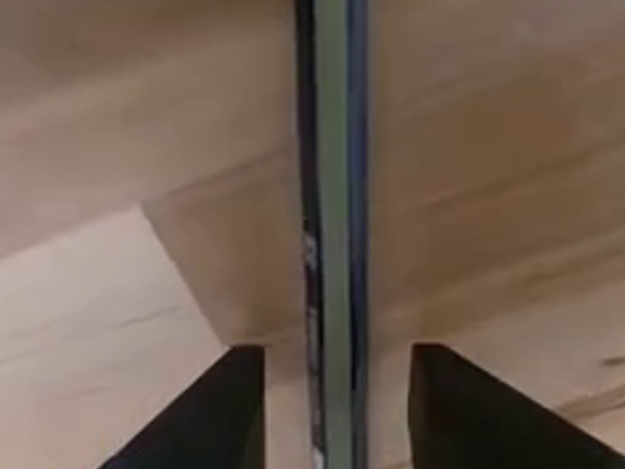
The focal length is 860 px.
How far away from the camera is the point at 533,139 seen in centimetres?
9.9

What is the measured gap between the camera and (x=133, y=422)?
121 mm

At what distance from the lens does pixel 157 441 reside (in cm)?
7.6

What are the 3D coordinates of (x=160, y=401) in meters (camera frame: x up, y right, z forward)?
(-0.023, -0.021, 0.119)

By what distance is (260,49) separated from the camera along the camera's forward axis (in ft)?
0.309

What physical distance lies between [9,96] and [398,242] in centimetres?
4.9

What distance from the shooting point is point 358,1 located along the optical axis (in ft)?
0.298

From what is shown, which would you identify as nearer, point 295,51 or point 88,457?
point 295,51

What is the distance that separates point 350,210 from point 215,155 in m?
0.017

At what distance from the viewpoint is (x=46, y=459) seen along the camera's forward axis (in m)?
0.125

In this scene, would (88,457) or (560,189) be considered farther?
(88,457)

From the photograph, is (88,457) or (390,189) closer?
(390,189)

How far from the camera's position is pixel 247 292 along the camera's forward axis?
11.0 cm

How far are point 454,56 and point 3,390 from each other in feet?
0.249

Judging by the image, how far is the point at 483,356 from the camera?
114 mm

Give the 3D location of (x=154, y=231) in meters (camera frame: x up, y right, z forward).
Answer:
(0.000, -0.020, 0.106)

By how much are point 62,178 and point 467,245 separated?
50 mm

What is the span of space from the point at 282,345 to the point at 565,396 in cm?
3.9

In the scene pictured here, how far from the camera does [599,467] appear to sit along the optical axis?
7.4cm

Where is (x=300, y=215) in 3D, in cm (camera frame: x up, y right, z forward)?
(0.2, -0.2, 10.4)
